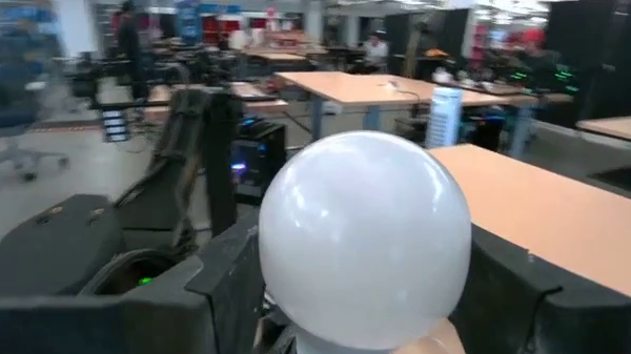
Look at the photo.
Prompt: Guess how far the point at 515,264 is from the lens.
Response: The point at 515,264 sits about 6.7 cm away.

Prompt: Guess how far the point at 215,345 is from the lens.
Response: The point at 215,345 sits about 5.9 cm away.

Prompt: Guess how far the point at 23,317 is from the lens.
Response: The point at 23,317 sits about 3.6 cm away.

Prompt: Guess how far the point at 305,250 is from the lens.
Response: The point at 305,250 sits about 7.7 cm away.

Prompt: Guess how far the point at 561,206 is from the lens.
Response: The point at 561,206 sits about 76.2 cm away.

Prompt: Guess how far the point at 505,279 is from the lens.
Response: The point at 505,279 sits about 6.6 cm away.

